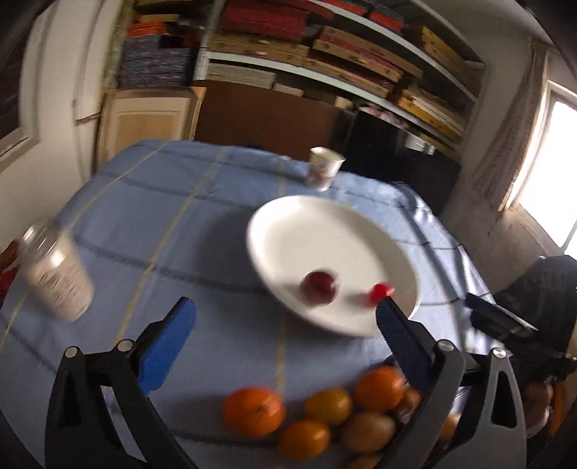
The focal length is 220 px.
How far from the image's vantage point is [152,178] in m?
0.356

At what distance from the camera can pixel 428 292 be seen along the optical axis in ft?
1.082

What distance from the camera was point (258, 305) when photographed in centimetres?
23.4

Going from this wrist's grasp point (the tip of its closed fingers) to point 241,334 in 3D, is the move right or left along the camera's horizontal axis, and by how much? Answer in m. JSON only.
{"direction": "left", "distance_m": 0.043}

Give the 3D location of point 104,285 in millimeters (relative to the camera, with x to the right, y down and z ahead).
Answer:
(-202, 53, 183)

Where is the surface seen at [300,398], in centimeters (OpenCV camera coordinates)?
(1.4, 14.7, 16.5)

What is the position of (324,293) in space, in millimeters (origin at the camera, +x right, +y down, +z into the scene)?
(41, 58, 227)

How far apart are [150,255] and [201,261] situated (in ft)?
0.218

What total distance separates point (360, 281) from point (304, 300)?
0.106 meters

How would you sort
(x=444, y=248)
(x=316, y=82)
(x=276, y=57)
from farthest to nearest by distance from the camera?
(x=316, y=82), (x=276, y=57), (x=444, y=248)

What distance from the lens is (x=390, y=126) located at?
1.087 meters

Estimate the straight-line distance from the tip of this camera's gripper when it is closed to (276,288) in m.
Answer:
0.083

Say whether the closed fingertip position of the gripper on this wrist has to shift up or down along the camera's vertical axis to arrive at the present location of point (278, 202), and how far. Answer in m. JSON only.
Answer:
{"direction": "up", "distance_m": 0.089}

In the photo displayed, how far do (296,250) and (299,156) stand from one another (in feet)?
3.539

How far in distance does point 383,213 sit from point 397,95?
1.087 metres

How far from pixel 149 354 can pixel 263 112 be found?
1282 millimetres

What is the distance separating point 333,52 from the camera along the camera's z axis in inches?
34.71

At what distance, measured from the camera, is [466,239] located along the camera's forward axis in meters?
1.232

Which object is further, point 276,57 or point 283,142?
point 283,142

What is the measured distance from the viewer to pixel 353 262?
32.7 cm

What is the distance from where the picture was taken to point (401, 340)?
78 millimetres

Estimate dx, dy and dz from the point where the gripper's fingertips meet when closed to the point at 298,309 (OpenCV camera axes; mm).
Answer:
(12, 32, 69)

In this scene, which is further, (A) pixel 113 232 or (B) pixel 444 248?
(B) pixel 444 248

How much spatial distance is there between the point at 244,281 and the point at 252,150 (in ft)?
1.374

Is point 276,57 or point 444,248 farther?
point 276,57

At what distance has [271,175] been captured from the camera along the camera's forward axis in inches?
19.34

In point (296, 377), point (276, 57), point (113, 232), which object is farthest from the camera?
point (276, 57)
